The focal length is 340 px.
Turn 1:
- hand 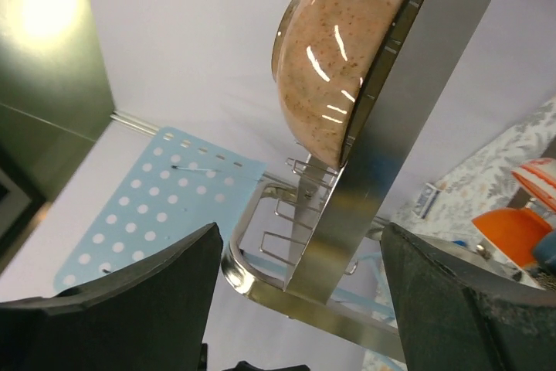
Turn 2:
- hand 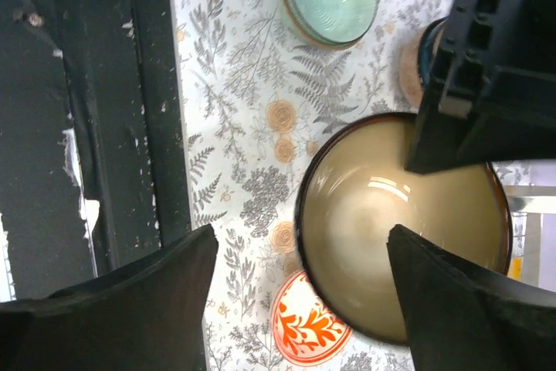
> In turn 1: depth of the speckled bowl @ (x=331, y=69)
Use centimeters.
About 15.0cm from the camera.
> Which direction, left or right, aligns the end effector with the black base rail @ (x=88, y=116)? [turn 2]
I'd say left.
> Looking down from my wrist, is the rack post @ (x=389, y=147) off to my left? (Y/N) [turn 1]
N
